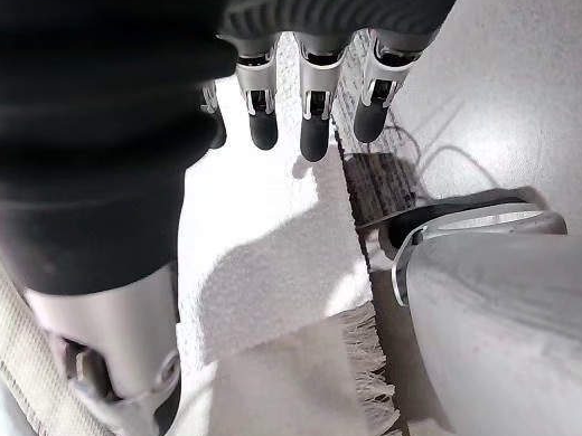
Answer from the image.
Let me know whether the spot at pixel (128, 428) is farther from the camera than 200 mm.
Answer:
no
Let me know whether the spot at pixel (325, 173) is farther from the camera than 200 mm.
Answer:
yes
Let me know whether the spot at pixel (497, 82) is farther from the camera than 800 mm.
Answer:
no
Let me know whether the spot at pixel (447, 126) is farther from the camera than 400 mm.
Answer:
yes
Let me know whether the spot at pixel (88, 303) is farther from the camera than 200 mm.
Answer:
no
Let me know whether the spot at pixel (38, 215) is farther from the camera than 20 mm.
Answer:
yes
